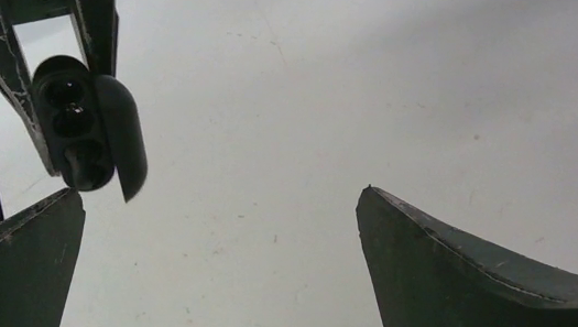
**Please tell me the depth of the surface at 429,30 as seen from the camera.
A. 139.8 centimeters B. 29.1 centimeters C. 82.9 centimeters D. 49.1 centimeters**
D.

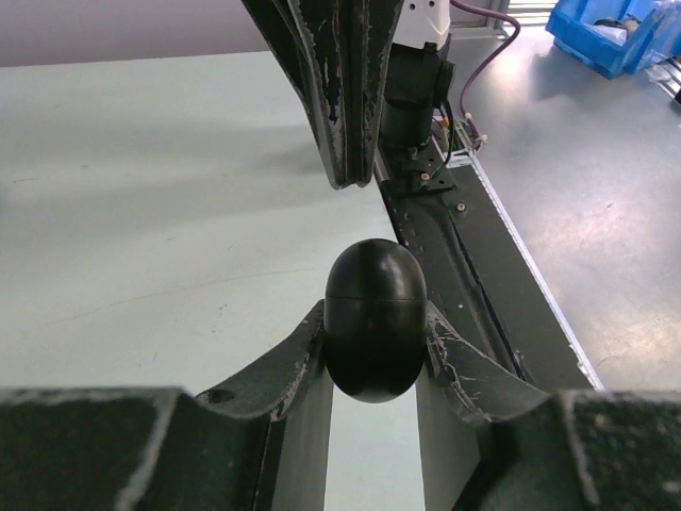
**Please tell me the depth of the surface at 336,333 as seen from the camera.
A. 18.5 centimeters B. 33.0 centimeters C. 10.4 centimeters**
C.

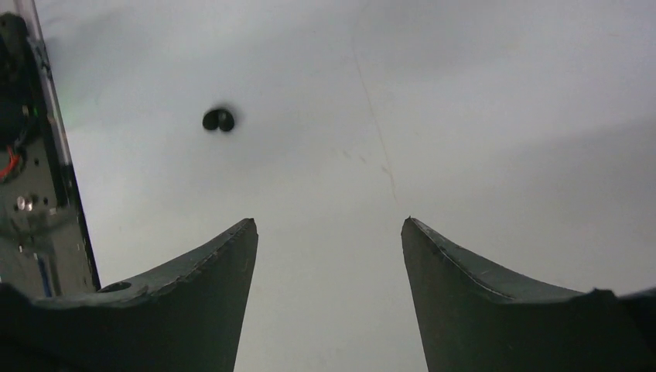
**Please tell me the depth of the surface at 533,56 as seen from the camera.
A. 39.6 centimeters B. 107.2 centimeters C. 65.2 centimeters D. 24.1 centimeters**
D.

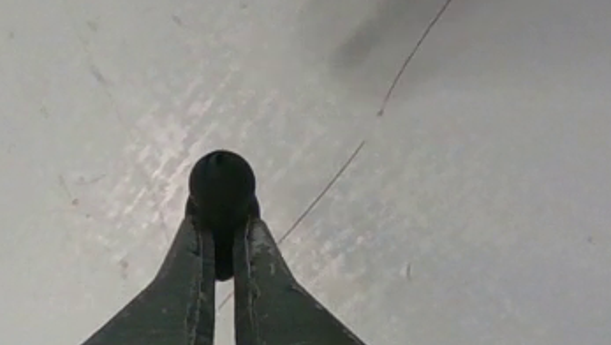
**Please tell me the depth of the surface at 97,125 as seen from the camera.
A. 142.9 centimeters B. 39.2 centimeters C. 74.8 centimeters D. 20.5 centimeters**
D.

